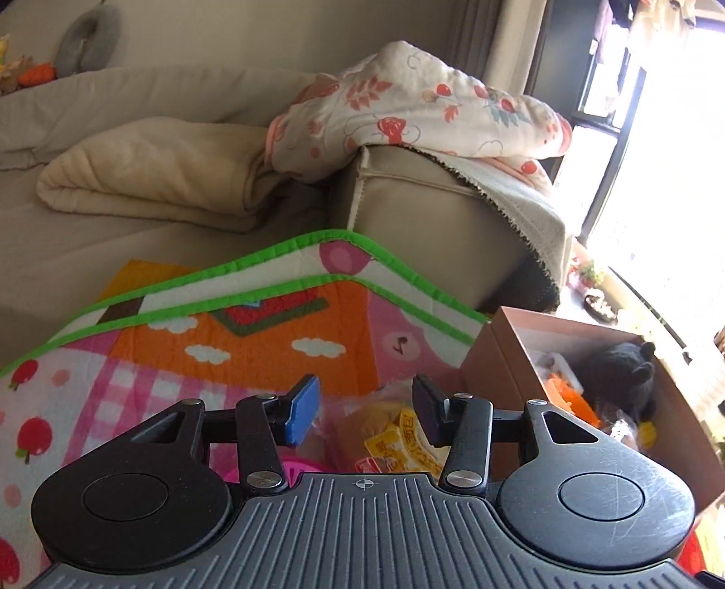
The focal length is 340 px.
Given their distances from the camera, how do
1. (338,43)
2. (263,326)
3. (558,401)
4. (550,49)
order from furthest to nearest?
(338,43), (550,49), (263,326), (558,401)

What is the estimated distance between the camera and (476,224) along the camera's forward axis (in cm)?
30.1

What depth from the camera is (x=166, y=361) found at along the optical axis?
195 mm

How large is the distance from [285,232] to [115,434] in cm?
43.7

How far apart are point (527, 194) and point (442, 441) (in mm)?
301

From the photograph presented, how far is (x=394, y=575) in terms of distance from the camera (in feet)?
0.122

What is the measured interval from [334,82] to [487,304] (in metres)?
0.336

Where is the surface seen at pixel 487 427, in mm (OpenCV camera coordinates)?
(33, 34, 80)

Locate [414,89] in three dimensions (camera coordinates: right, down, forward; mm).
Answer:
(59, -240, 332)

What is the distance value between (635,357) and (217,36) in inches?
48.22

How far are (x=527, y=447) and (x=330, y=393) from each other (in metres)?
0.158

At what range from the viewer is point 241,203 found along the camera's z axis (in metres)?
0.431

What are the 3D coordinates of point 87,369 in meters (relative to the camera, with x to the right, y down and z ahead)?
(-0.181, 0.046, 0.164)

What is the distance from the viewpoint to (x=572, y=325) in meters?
0.241

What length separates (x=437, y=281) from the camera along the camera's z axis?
33.5 centimetres

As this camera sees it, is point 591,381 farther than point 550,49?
No

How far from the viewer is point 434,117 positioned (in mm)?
328

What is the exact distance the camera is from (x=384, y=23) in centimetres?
79.4

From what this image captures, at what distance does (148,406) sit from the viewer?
166 millimetres

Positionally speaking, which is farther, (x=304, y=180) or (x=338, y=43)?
(x=338, y=43)

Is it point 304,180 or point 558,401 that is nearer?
point 558,401

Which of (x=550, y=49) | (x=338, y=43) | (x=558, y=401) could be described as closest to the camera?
(x=558, y=401)

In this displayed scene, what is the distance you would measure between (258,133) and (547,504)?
2.352 ft
